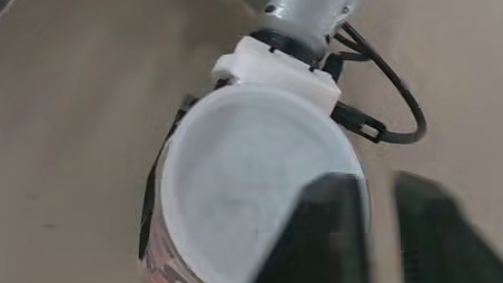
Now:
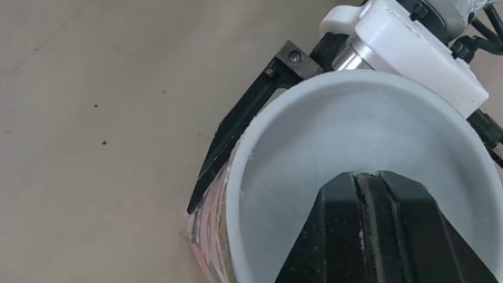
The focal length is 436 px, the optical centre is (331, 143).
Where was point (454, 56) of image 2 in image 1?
[312, 69]
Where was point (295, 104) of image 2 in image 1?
[189, 125]
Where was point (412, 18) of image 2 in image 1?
[272, 50]
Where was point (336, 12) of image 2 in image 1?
[221, 62]
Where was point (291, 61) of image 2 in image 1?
[191, 107]
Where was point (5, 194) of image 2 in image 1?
out of view
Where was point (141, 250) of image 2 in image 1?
out of view
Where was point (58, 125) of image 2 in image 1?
out of view
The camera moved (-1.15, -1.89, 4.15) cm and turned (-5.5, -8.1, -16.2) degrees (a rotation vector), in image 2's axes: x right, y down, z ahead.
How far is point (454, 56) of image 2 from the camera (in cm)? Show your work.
In image 1: (312, 69)
Lens distortion: small
With the camera's turn undone = (312, 69) rotated by (5.5, 8.1, 16.2) degrees = (401, 31)
Shift in x = 401 - 454 = -53 px
Pixels from centre = 401 - 331 = 70 px
Depth = (focal length · move right - pixels from centre · move ahead) / shift = (436 · (-1.15) - 70 · 4.15) / (-53) = (-501.4 - 290.5) / (-53) = -791.9 / (-53) = 14.9 cm
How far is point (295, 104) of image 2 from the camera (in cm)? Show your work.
In image 1: (189, 125)
Lens distortion: small
With the camera's turn undone = (189, 125) rotated by (5.5, 8.1, 16.2) degrees = (269, 55)
Shift in y = 55 - 104 = -49 px
Pixels from centre = 55 - 143 = -88 px
Depth = (focal length · move down - pixels from centre · move ahead) / shift = (436 · (-1.89) - (-88) · 4.15) / (-49) = (-824.04 - (-365.2)) / (-49) = -458.84 / (-49) = 9.4 cm
